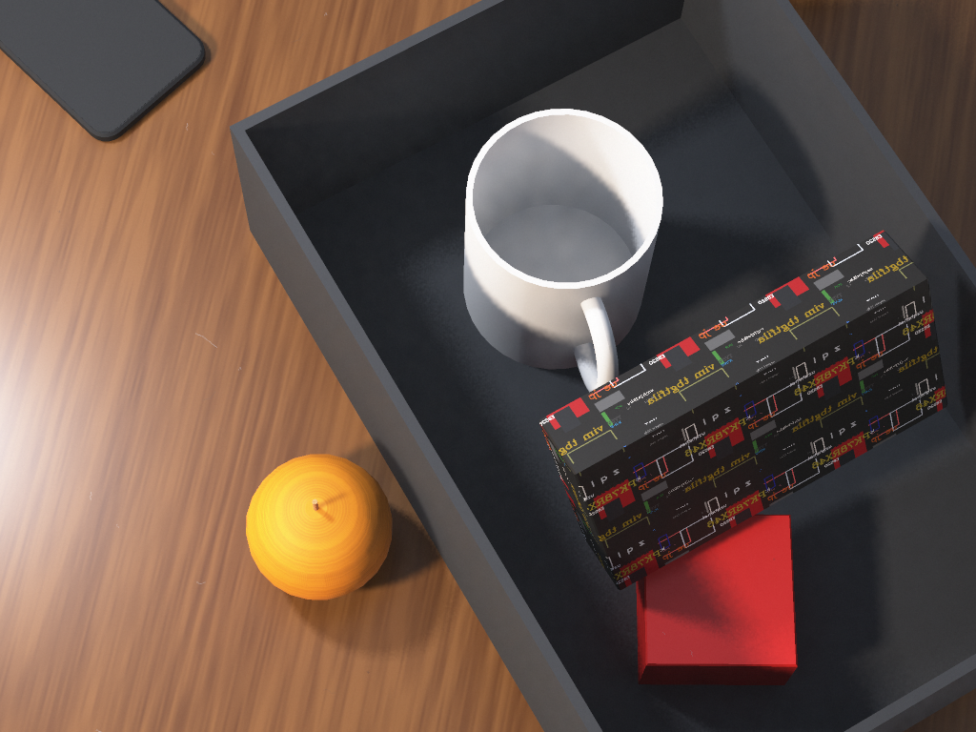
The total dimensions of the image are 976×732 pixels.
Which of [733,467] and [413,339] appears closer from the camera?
[733,467]

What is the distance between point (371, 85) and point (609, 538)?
0.802ft

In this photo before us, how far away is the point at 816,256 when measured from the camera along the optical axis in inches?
44.87

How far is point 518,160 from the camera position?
1.081 meters

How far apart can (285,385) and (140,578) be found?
11.9 centimetres

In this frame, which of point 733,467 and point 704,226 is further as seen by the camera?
point 704,226

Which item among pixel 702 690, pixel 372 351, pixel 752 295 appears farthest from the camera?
pixel 752 295

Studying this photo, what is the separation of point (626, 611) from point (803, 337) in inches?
7.15

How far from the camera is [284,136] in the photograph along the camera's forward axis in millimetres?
1056

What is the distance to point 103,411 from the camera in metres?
1.107

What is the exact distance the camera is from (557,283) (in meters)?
1.016

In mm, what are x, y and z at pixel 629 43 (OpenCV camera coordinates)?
(74, -170, 1178)

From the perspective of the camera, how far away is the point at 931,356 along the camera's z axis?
1011 millimetres

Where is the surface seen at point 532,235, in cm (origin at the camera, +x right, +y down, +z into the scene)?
(2.2, -6.6, 113.6)

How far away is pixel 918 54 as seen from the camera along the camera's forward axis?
118.4cm

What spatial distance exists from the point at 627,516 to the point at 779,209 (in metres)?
0.233

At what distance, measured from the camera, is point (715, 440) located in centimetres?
98.1
